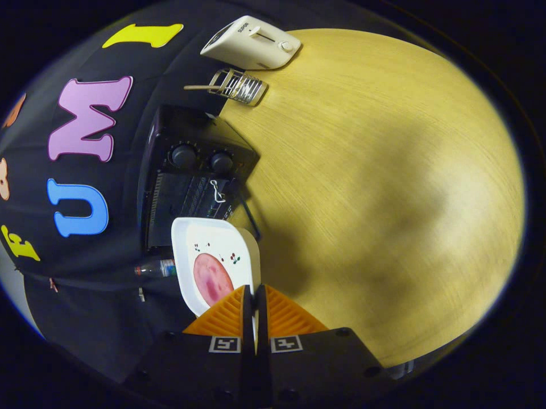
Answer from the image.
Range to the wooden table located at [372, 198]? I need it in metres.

The wooden table located at [372, 198] sits about 0.206 m away.

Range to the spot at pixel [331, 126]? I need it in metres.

The spot at pixel [331, 126] sits about 0.239 m away.

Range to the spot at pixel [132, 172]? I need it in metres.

The spot at pixel [132, 172] sits about 0.515 m away.

